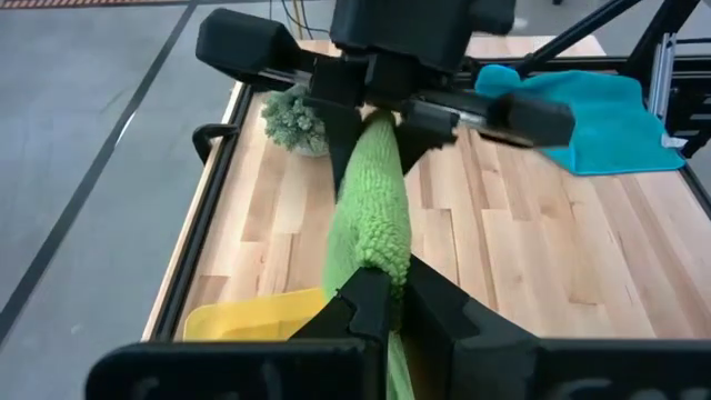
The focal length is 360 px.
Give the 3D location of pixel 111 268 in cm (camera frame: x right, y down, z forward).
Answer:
(-99.6, 26.1, 143.7)

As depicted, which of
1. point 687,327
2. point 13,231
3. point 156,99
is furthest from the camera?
point 156,99

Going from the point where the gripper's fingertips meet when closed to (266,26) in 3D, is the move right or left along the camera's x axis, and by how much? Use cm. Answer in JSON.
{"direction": "left", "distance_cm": 5.4}

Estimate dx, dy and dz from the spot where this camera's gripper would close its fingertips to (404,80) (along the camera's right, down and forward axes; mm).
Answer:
(13, -80, 68)

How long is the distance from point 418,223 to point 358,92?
369 millimetres

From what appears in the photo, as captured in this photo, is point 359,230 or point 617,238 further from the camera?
point 617,238

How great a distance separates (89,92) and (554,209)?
2.544 metres

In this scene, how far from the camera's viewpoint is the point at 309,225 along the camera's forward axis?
53.2 centimetres

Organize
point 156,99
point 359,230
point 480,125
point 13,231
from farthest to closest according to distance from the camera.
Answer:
point 156,99 → point 13,231 → point 480,125 → point 359,230

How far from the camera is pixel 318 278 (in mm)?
483

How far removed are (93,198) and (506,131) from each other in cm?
196.3

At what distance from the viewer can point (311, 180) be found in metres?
0.580

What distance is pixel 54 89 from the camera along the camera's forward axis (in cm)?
213.7

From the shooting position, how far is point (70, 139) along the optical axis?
1.885 m

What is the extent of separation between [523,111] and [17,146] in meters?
2.544

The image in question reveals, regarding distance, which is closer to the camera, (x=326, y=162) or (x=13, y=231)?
(x=326, y=162)

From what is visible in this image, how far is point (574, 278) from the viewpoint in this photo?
466mm

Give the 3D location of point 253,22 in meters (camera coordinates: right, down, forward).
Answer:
(-0.050, -0.086, 0.171)

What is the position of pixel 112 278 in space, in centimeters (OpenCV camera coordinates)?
(-97.3, 29.6, 141.0)

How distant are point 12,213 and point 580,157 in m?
2.191

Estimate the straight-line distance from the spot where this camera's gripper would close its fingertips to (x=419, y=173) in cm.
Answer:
48.2

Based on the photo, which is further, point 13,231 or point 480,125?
point 13,231

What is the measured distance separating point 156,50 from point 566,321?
8.931 feet

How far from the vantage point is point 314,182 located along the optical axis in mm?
578

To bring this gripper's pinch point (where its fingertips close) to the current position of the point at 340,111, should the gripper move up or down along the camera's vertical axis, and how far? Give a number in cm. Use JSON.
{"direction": "up", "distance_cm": 6.4}

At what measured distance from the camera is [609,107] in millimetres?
633

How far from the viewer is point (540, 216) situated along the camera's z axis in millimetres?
523
